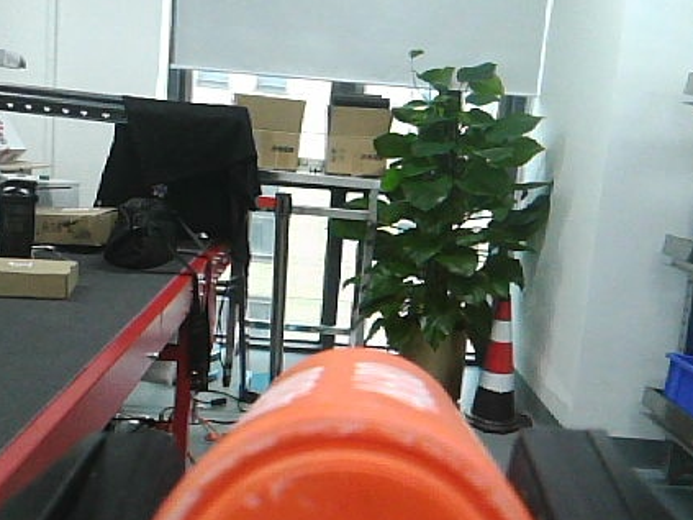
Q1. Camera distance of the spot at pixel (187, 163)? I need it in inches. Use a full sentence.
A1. The camera sees the spot at pixel (187, 163) at a depth of 103.1 in.

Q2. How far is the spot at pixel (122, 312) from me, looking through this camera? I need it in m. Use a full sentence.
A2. The depth of the spot at pixel (122, 312) is 1.503 m.

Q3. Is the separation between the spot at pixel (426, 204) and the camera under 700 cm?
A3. Yes.

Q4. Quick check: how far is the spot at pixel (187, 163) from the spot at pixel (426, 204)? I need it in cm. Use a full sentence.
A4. A string stretched from the spot at pixel (187, 163) to the spot at pixel (426, 204) would measure 110.3 cm.

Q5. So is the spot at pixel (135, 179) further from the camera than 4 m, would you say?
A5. No.

